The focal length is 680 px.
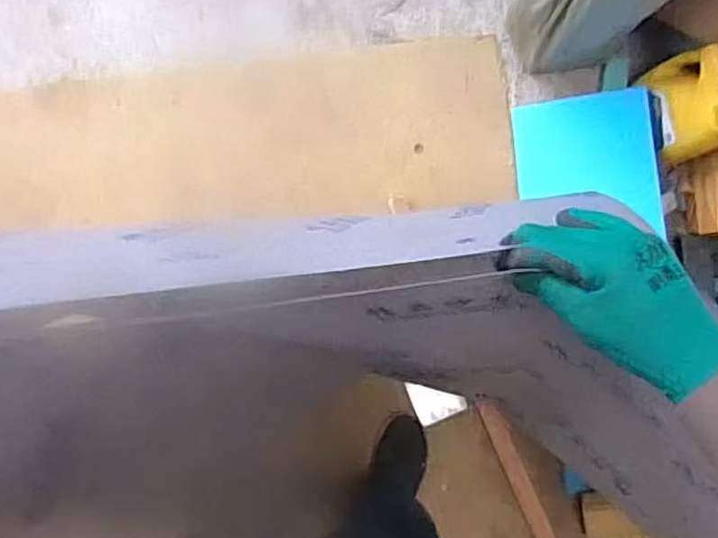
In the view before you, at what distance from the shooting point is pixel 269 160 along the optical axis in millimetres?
1513

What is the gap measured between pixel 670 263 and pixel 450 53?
3.790 ft

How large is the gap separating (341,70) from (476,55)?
0.30 m

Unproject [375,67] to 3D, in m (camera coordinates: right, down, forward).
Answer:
(0.037, -0.460, 1.516)

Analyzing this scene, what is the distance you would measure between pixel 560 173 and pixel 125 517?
3.467 feet

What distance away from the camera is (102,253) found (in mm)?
544

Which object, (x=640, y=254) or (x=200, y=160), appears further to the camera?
(x=200, y=160)

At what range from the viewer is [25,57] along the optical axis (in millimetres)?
1447

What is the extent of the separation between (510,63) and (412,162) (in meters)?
0.31

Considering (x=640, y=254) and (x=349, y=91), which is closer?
(x=640, y=254)

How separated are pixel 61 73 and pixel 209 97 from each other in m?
0.31

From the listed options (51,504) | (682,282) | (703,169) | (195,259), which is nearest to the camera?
(682,282)

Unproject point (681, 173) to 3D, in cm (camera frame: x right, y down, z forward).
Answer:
(70.9, -21.3, 147.1)

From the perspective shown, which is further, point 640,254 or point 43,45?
point 43,45

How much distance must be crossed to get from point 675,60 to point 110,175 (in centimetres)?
118.2

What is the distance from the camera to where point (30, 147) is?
1434 mm

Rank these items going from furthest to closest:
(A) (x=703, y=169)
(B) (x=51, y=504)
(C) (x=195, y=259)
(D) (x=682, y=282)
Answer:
(A) (x=703, y=169) > (B) (x=51, y=504) > (C) (x=195, y=259) > (D) (x=682, y=282)

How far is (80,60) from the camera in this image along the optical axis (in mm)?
1448

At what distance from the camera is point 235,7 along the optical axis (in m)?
1.49

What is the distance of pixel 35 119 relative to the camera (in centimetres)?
143.6

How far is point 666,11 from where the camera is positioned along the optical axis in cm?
130.0

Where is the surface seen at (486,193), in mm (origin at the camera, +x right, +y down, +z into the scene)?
(283, -171, 1495)

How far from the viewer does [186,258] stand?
514mm
